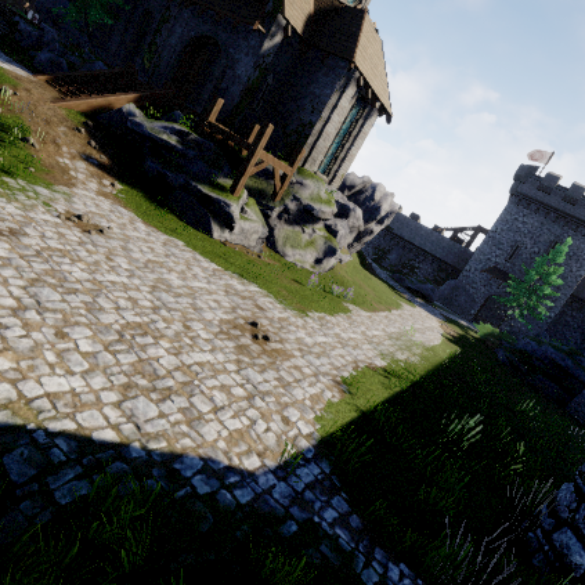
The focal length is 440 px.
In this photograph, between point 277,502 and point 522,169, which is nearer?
point 277,502

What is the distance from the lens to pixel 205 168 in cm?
1811

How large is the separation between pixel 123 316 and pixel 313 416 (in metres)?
4.01

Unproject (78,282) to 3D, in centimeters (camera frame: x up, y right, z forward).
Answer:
(19, -404, 823)

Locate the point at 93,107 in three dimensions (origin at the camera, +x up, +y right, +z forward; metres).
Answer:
(7.58, -8.15, 17.70)

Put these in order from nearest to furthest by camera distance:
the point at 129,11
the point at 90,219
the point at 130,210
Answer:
1. the point at 90,219
2. the point at 130,210
3. the point at 129,11

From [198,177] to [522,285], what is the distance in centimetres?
3335

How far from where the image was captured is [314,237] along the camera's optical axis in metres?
22.6

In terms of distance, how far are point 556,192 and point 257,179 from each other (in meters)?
37.8

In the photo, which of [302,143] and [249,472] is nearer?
[249,472]

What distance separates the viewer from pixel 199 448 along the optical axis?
6.09 metres

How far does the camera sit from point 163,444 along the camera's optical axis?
5.81 m

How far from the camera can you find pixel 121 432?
5.61 meters

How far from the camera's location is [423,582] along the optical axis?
21.2 feet

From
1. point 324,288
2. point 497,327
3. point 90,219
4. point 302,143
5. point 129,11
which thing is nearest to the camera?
point 90,219

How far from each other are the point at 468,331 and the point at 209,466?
3444 cm

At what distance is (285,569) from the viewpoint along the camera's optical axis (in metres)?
5.08

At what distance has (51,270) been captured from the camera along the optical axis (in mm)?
8118

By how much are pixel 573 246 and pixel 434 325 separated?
25143 mm

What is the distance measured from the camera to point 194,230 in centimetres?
1712

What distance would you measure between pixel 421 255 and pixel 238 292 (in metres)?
46.2

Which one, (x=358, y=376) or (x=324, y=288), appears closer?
(x=358, y=376)

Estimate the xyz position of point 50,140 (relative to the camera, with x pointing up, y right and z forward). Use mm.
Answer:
(5345, -8510, 15201)
